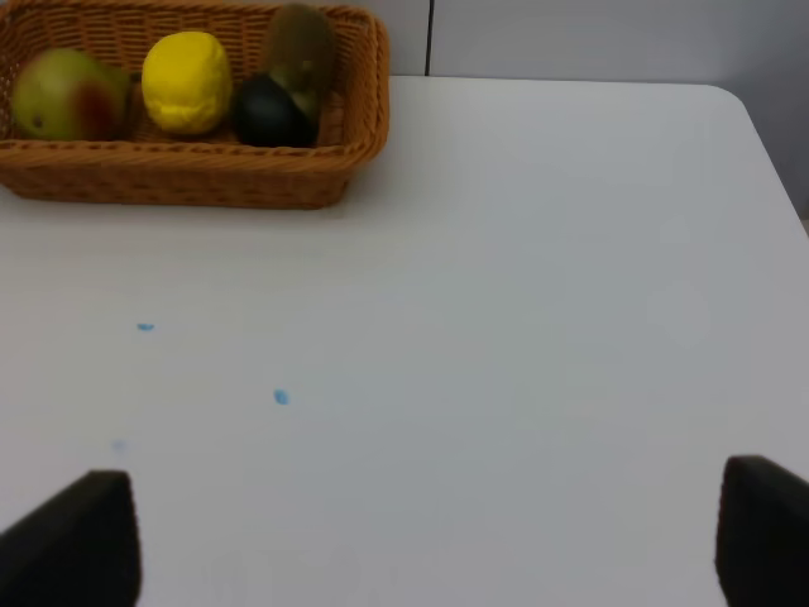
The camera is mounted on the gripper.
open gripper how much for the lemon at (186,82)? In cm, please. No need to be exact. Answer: 6 centimetres.
